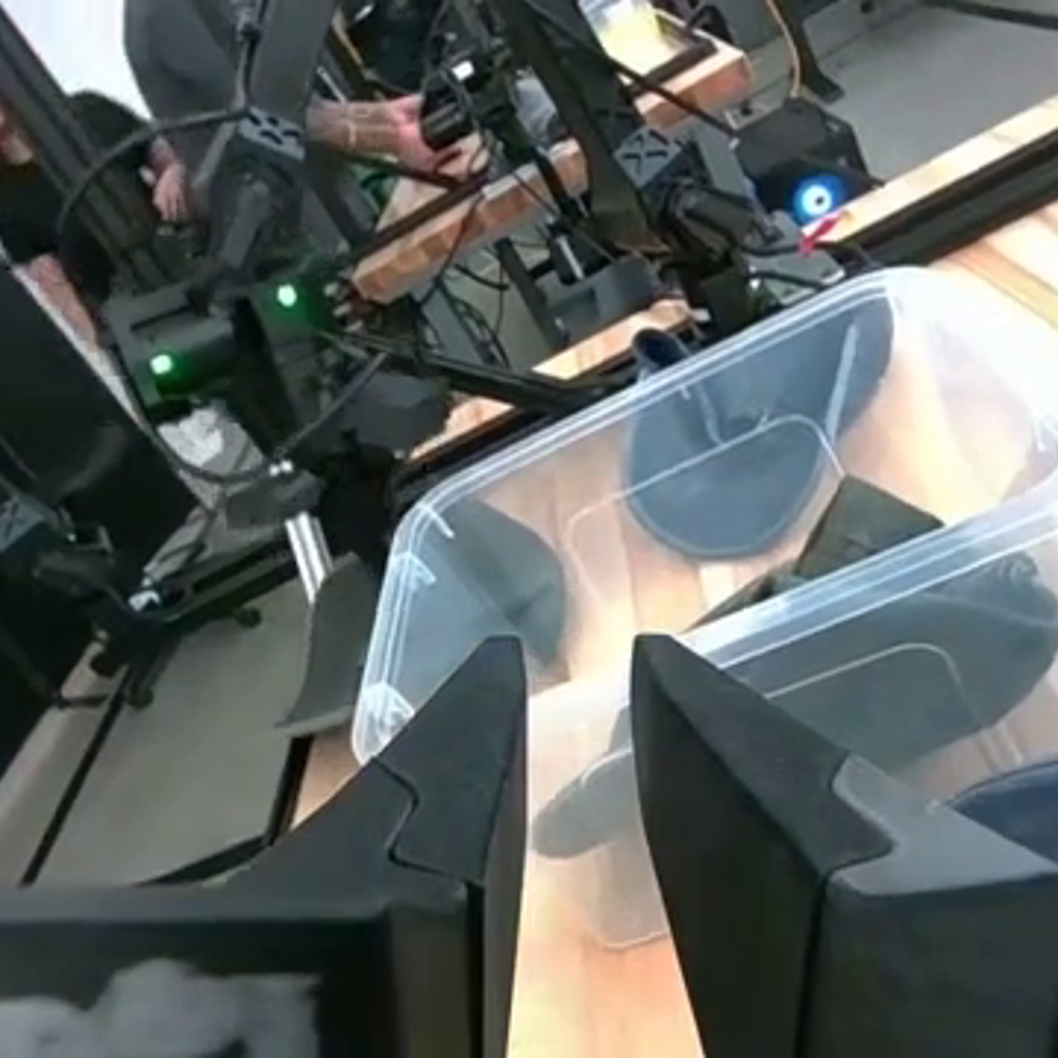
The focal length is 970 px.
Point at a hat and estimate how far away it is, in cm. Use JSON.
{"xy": [733, 442], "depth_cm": 44.4}
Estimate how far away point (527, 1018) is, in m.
0.389
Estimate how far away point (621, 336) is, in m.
0.873
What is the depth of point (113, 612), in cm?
87.7
